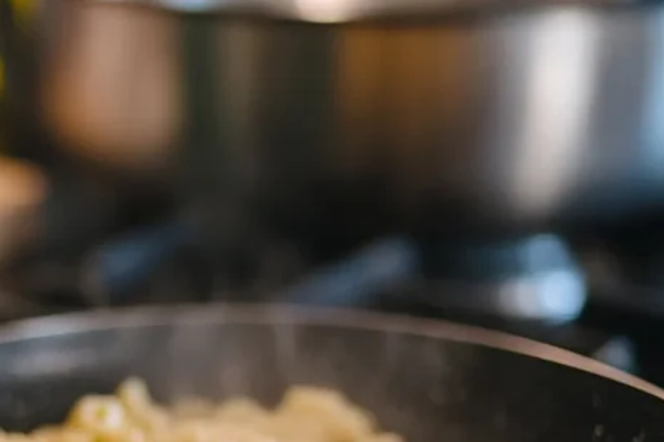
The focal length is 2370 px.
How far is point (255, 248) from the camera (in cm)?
73.9
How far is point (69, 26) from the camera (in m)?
0.72
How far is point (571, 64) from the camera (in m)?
0.67
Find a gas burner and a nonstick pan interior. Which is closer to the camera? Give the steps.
Gas burner: at (455, 282), depth ≈ 70.7 cm
Nonstick pan interior: at (249, 353), depth ≈ 63.1 cm
Depths: 63.1 < 70.7
Answer: nonstick pan interior
